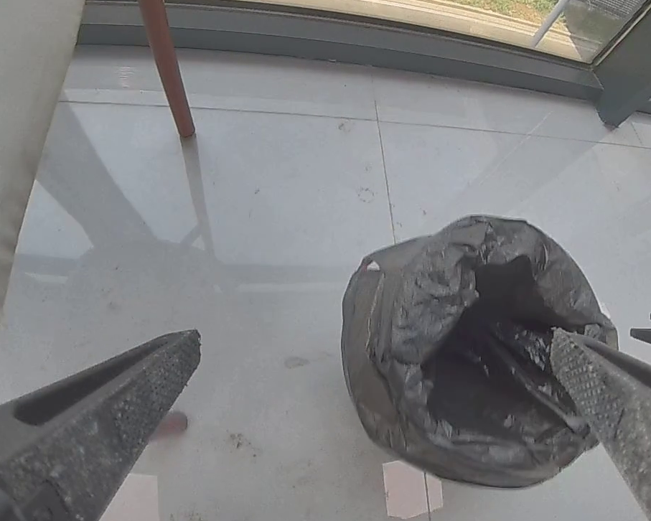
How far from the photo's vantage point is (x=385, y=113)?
639mm

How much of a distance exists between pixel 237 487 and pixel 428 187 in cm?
52.0

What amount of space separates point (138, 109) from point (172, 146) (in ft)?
0.323

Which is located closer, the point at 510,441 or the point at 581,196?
the point at 510,441

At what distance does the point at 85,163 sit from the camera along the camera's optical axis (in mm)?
515

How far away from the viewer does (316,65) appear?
642 mm

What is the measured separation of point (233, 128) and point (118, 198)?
211 millimetres

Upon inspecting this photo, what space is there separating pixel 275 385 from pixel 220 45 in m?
0.568

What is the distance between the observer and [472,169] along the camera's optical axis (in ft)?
2.090

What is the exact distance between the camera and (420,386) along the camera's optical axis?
0.279 m

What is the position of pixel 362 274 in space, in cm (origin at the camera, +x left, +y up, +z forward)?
(-3.5, -1.4, 36.2)

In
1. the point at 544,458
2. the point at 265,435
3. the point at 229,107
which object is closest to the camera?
the point at 544,458

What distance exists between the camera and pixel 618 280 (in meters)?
0.628

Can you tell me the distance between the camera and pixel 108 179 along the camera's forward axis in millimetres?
516

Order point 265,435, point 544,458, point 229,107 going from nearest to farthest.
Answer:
point 544,458, point 265,435, point 229,107

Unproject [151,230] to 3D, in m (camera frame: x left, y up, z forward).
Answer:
(0.245, 0.033, 0.510)

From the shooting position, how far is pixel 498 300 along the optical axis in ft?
1.232

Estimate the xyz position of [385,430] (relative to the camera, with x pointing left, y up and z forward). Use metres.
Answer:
(-0.045, -0.138, 0.296)

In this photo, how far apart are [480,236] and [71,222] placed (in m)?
0.533

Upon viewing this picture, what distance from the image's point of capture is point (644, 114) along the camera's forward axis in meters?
0.830

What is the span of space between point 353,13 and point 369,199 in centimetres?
38.3

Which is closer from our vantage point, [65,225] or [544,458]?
[544,458]

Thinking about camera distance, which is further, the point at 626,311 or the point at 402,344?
the point at 626,311
